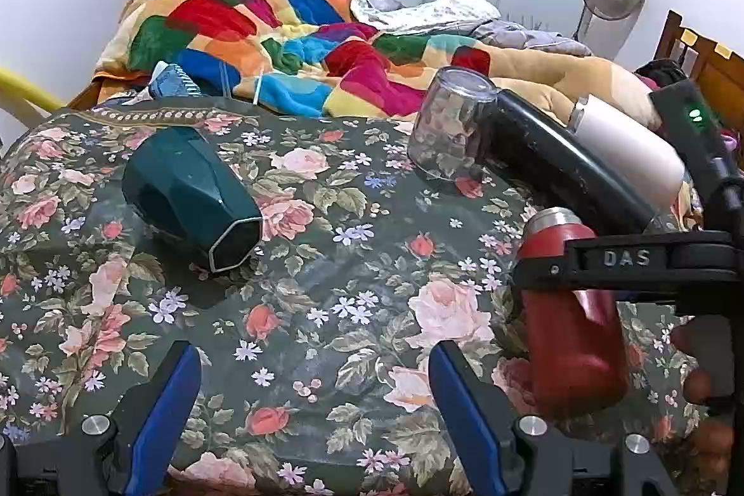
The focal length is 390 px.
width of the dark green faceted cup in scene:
5.9 cm
